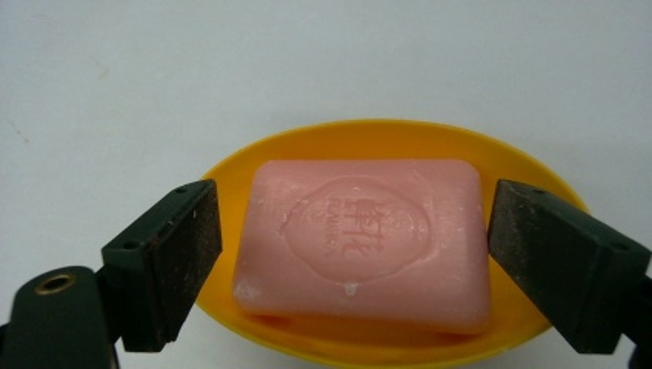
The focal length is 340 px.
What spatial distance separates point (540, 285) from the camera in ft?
0.246

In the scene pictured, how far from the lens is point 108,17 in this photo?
0.277 m

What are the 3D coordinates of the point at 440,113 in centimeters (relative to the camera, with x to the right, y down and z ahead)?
(6.0, -3.7, 17.5)

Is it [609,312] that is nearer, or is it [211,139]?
[609,312]

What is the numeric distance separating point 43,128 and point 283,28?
0.186m

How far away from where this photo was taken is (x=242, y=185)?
0.371ft

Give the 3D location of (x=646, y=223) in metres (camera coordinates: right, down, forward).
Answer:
(0.131, 0.016, 0.135)

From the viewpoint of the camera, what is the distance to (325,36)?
0.705 feet

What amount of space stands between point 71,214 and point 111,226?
0.033 metres

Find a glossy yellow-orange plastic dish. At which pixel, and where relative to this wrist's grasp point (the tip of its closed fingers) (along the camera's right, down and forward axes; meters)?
(369, 139), offset (0.007, -0.022, 0.006)

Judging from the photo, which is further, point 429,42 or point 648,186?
point 429,42

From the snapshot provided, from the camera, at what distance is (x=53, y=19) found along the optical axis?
0.293 metres

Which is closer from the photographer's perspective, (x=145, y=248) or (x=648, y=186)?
(x=145, y=248)

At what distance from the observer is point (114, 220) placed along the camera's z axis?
0.629 ft

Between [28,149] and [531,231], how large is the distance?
301mm

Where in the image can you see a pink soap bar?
(362, 237)

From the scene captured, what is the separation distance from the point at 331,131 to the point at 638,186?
0.442 ft

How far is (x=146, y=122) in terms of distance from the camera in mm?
218

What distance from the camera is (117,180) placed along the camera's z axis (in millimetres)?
203
